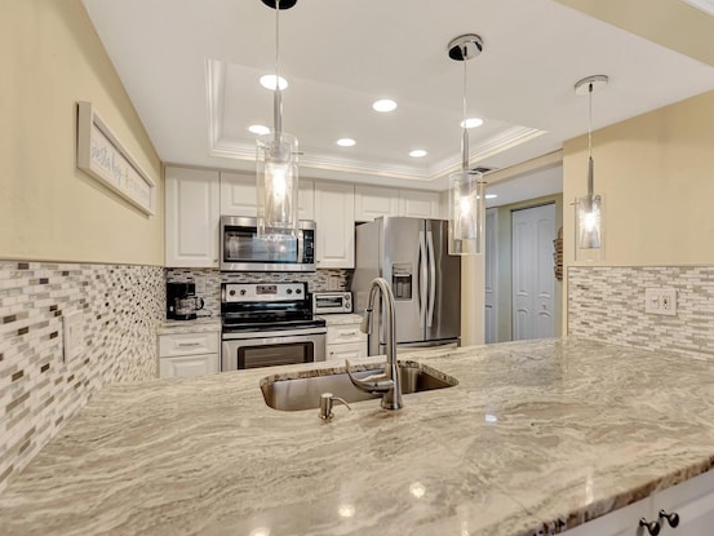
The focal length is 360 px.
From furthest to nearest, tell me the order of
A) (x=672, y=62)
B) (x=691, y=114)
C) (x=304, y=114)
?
1. (x=304, y=114)
2. (x=691, y=114)
3. (x=672, y=62)

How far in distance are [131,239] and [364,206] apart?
2.12 meters

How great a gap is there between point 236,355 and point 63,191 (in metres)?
1.92

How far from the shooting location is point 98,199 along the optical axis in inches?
45.4

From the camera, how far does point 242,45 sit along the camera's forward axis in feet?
3.98

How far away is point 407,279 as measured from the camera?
302 cm

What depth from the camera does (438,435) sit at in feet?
2.72

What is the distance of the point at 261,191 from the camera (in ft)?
3.45

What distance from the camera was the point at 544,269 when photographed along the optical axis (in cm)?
422

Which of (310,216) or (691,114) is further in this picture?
(310,216)

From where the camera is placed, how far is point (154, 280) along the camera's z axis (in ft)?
7.63

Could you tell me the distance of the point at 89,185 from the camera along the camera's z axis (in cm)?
108

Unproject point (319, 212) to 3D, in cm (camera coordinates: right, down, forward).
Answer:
(-33, -49, 320)

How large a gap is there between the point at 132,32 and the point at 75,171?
0.51m

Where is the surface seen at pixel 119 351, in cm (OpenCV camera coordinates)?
(-91, 32, 140)

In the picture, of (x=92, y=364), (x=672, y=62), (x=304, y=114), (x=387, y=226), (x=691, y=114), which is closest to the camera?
(x=92, y=364)

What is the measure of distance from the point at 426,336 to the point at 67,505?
2666mm

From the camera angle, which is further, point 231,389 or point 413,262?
point 413,262

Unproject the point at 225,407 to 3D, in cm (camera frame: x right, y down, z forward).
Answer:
(-36, 38, 99)

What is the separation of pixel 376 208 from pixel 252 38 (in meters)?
2.32

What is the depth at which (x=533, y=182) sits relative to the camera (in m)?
3.34

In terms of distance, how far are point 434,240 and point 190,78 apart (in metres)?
2.19

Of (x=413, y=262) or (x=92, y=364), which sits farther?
(x=413, y=262)
